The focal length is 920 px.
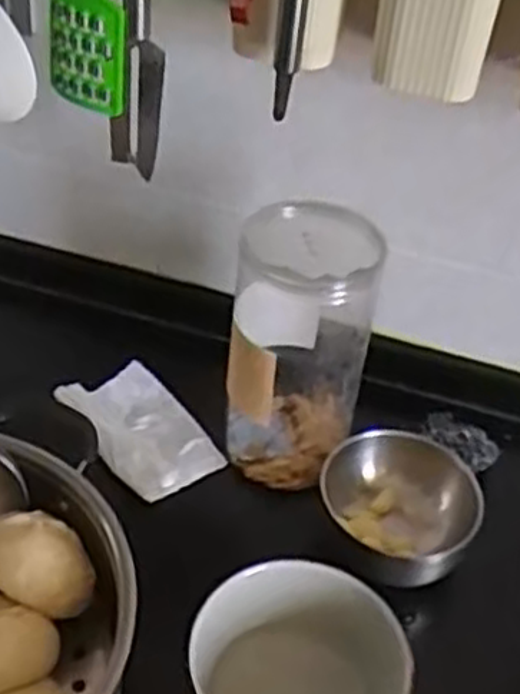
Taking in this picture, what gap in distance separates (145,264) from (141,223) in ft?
0.16

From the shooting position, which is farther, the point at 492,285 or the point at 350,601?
the point at 492,285

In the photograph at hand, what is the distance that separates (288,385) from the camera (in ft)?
2.49

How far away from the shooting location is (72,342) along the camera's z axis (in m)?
0.89

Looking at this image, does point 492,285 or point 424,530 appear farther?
point 492,285

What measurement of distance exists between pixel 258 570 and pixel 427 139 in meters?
0.31

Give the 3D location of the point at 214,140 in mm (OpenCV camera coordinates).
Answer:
(-37, -167, 738)

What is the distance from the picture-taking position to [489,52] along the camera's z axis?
586 millimetres

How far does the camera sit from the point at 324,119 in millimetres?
640

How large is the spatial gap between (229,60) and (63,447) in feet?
1.02

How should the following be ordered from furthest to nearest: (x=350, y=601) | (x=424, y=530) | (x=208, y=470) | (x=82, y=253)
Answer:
(x=82, y=253) → (x=208, y=470) → (x=424, y=530) → (x=350, y=601)

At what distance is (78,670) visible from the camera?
59.3cm

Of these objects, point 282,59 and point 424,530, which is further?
point 424,530

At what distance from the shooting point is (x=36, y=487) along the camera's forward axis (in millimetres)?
609

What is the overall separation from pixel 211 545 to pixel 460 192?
31.8cm

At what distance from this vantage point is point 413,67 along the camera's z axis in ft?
1.92

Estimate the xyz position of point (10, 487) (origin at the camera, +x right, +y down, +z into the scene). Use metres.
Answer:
(-0.164, 0.092, 0.614)

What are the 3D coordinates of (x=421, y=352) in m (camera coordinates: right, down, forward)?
(0.136, 0.005, 0.775)

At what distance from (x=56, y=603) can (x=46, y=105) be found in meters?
0.40

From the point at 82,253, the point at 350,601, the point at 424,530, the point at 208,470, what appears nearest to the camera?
the point at 350,601

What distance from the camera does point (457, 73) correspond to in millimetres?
584

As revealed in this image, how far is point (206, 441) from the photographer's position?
28.61 inches
